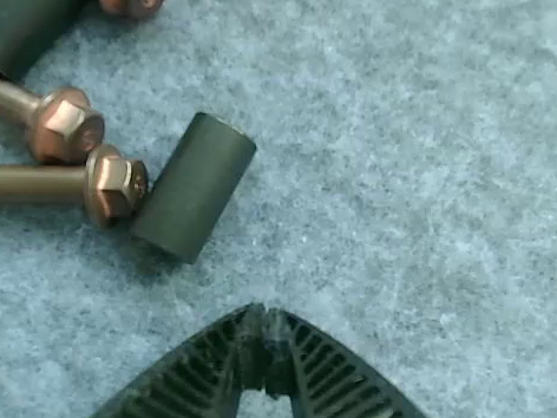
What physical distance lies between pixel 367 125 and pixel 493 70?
0.038 m

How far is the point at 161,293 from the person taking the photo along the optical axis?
0.449ft

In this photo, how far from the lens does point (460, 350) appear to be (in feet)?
0.436

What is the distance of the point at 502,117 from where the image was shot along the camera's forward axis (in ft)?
0.465

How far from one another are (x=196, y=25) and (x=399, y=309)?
0.094 meters

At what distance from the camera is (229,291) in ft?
0.448

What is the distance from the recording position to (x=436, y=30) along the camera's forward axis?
146mm

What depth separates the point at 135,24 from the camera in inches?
5.82

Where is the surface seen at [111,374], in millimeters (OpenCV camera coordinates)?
(-41, 41, 134)

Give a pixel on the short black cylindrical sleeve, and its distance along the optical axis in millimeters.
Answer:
[192,189], 125 millimeters

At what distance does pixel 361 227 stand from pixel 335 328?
2.7 cm

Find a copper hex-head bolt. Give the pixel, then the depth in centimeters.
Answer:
[23,182], 13.1 centimeters

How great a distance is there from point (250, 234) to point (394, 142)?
46 mm

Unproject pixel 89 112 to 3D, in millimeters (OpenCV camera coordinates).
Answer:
(-46, -23, 131)

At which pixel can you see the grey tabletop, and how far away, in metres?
(478, 111), 0.142 metres

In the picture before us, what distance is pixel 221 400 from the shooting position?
9.5 cm

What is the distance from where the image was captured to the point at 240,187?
0.141 metres
